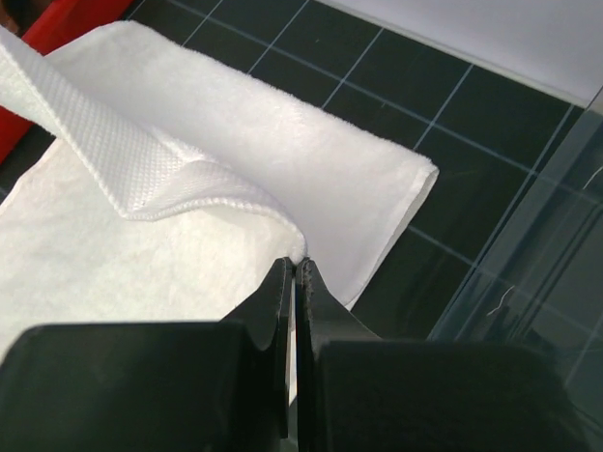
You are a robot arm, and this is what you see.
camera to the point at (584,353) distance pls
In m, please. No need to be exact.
0.30 metres.

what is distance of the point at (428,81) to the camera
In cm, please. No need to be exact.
40 centimetres.

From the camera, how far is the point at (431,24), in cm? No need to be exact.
41 centimetres.

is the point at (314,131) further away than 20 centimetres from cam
Yes.

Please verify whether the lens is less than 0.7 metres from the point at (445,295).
Yes.

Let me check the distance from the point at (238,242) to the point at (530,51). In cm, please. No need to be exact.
35 centimetres.

